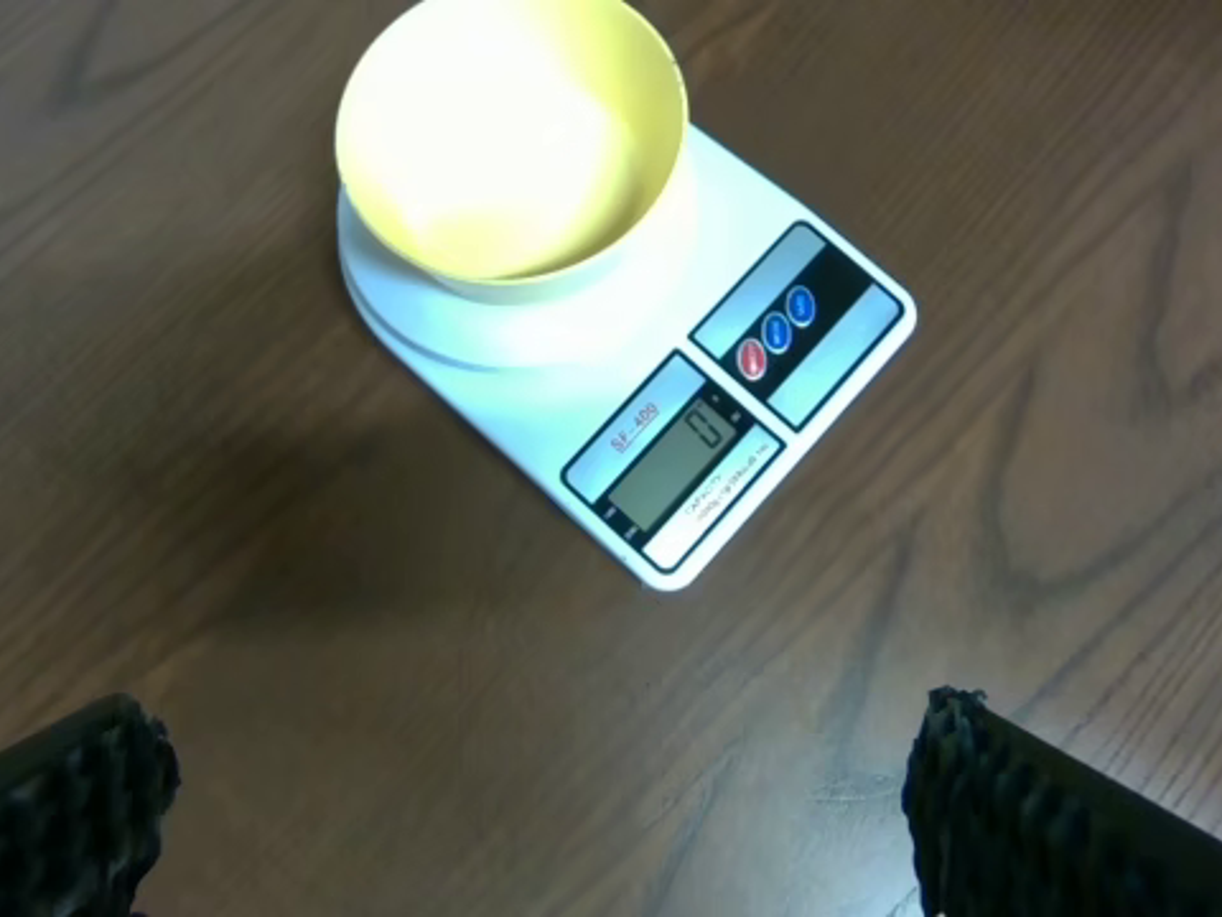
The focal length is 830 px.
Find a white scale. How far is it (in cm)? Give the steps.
Location: (655, 383)
Opposite edges: (480, 429), (727, 154)
Span in the image = sqrt((727 - 480)^2 + (429 - 154)^2) = 370 px
Real span: about 15.0 cm
Distance from the camera = focal length * real span / span in the image = 830 * 15.0 / 370 = 33.6 cm
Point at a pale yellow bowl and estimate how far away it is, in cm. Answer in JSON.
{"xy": [515, 100], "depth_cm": 31.9}
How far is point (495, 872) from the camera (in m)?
0.296
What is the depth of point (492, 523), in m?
0.329
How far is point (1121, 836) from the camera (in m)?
0.067
